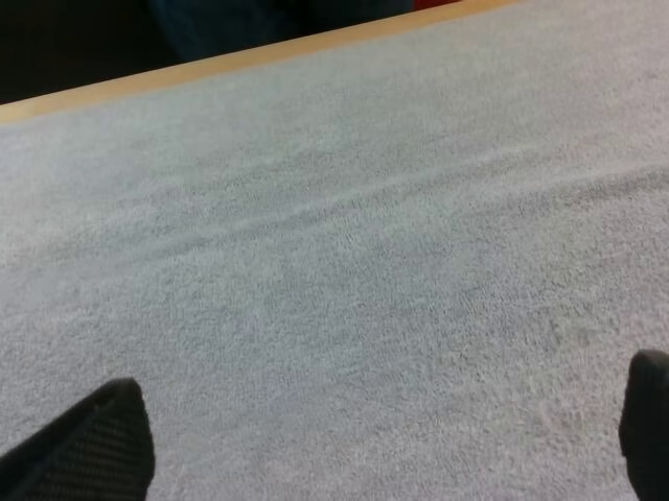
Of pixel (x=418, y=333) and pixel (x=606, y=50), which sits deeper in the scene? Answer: Pixel (x=606, y=50).
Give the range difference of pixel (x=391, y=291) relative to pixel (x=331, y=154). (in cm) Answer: About -11.5 centimetres.
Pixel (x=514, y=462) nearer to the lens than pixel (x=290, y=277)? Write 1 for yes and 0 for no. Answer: 1
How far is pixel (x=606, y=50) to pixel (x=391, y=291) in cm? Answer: About 35.7 centimetres.
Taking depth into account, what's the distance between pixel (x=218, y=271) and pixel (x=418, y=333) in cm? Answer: About 14.5 centimetres.
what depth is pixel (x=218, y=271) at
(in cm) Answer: About 43.0 centimetres.
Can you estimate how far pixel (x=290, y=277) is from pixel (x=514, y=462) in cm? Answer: About 18.3 centimetres.
